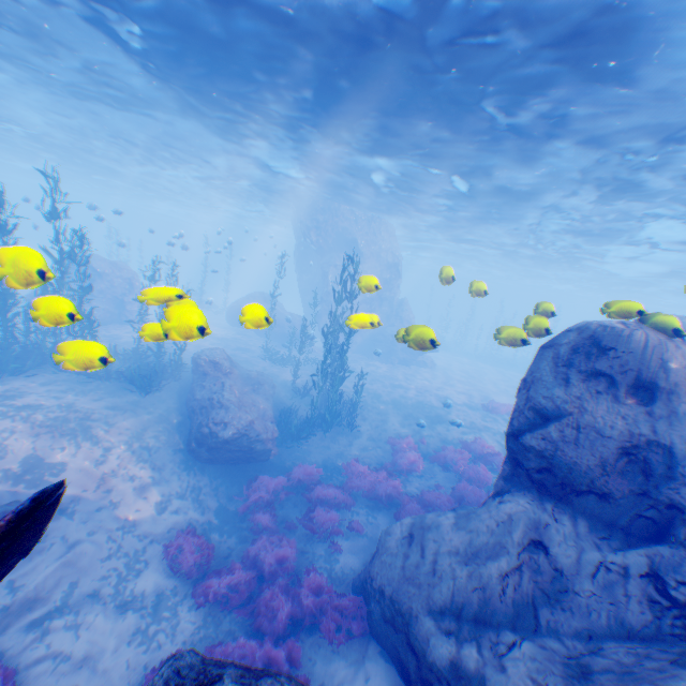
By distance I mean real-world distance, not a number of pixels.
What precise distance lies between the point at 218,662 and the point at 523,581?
5226 millimetres

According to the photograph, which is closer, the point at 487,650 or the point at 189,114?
the point at 487,650

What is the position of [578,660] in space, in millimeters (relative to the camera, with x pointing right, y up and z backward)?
(3309, -4470, -4824)

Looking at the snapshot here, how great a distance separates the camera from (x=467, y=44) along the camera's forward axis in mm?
8844

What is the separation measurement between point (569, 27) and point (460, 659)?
12823 millimetres

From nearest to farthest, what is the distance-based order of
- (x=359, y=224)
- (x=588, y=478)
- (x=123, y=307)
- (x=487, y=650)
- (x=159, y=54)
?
(x=487, y=650) < (x=588, y=478) < (x=159, y=54) < (x=123, y=307) < (x=359, y=224)

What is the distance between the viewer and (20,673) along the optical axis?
6246 millimetres

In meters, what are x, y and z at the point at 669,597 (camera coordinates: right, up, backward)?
(4.88, -3.81, -5.13)

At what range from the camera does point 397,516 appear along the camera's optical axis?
38.1 ft

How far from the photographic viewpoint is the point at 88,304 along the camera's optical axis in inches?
906

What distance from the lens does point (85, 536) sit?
870 centimetres

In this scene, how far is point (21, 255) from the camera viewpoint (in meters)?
4.68

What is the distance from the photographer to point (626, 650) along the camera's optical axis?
15.5ft

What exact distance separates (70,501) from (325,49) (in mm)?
14637

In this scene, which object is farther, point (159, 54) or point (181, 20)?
point (159, 54)

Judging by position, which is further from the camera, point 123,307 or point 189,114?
point 123,307

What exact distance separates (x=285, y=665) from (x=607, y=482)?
7298 millimetres

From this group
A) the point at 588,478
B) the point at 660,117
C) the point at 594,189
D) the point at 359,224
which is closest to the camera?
the point at 588,478

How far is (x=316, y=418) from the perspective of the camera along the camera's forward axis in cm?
1759

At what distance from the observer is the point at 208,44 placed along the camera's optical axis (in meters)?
11.0

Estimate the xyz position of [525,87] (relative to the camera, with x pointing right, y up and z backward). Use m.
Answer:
(5.34, 7.47, -10.02)

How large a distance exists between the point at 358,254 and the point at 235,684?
29.7m

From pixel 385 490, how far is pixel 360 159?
16266mm
